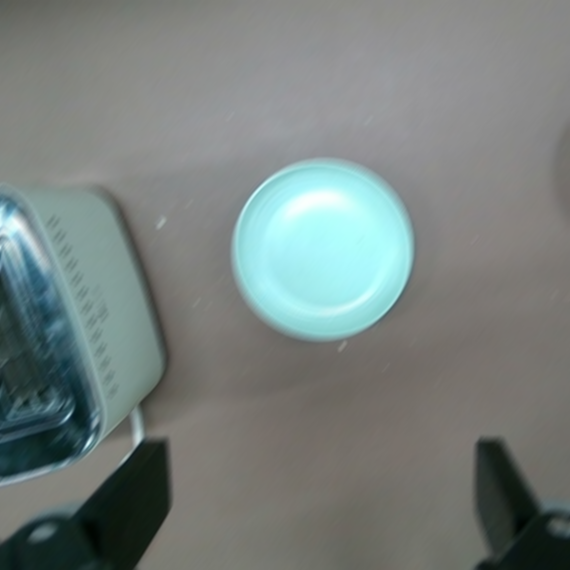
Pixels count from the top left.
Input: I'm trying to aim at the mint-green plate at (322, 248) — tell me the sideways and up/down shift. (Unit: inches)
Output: Approximately 1.2 in to the left and 1.2 in up.
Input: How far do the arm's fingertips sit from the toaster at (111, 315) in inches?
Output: 15.9 in.
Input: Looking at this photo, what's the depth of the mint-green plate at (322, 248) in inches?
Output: Roughly 23.5 in from the viewpoint.
